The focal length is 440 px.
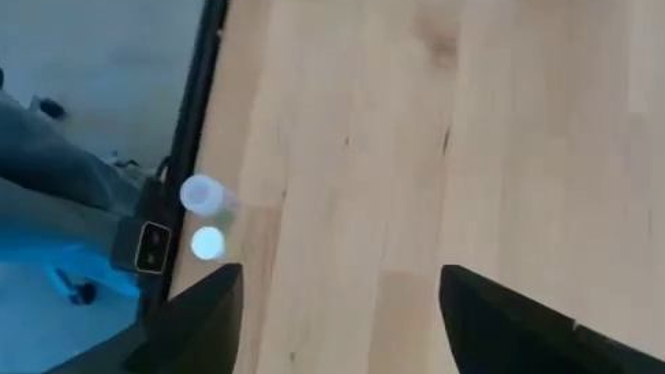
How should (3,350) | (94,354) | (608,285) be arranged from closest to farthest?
(94,354) < (608,285) < (3,350)

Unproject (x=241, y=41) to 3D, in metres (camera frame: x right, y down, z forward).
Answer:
(-0.097, -0.153, 0.463)

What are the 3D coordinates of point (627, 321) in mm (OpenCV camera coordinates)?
(231, 106, 359)

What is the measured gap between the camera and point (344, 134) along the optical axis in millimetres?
424

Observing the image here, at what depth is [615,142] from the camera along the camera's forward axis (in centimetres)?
39.3

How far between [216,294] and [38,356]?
158.9cm

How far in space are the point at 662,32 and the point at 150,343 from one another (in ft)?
1.626

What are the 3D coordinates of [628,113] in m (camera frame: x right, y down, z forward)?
(0.252, -0.062, 0.397)

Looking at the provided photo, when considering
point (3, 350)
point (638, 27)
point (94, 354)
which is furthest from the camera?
point (3, 350)

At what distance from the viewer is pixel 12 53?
1557mm

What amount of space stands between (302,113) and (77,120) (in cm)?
133.2

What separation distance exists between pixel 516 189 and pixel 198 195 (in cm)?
27.3

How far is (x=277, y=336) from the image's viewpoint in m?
0.387

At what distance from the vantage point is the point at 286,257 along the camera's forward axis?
403 mm

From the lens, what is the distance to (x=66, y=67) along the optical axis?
1509 millimetres

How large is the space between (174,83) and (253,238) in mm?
1190

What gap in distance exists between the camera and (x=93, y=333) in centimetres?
128.2

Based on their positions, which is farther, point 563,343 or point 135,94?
point 135,94

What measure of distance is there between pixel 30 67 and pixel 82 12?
10.82 inches

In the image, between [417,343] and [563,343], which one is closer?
[563,343]

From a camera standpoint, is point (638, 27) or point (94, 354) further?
point (638, 27)

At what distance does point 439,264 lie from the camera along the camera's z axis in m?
0.386

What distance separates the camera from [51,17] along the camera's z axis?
61.98 inches
